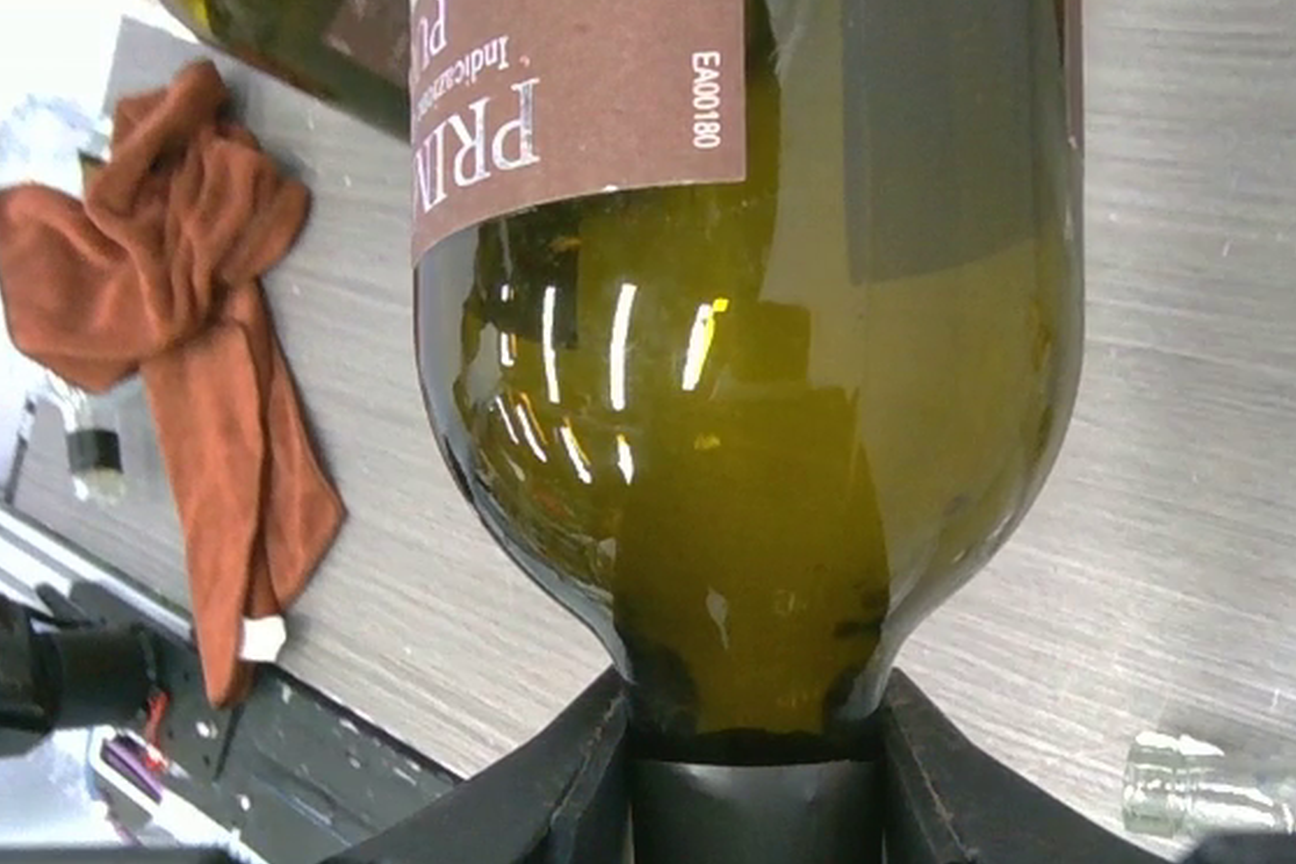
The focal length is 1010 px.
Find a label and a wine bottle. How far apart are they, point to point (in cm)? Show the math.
Label: at (579, 75), depth ≈ 8.1 cm
Wine bottle: at (749, 238), depth ≈ 8.3 cm
Difference across the image ≈ 1.9 cm
Depth difference = 8.3 - 8.1 = 0.2 cm
Total distance = sqrt(difference across the image^2 + depth difference^2) = sqrt(1.9^2 + 0.2^2) = 1.9 cm
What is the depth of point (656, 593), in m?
0.095
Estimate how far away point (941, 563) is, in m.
0.099
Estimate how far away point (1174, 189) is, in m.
0.368
